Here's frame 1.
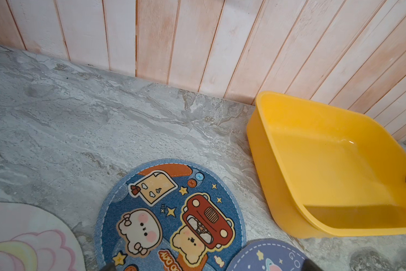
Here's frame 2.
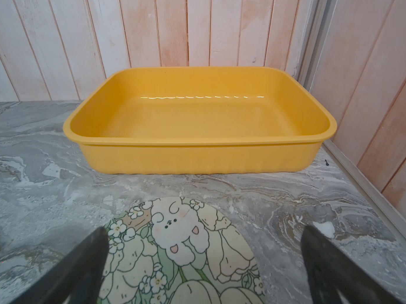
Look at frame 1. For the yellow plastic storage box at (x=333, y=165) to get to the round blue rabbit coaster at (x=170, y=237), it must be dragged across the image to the left.
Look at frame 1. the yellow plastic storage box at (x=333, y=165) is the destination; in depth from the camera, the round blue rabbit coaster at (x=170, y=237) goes farther
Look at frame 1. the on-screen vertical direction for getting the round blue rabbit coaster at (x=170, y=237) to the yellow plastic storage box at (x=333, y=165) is up
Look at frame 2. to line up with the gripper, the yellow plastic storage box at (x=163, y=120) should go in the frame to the right.
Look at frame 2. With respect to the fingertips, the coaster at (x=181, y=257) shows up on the left side of the frame.
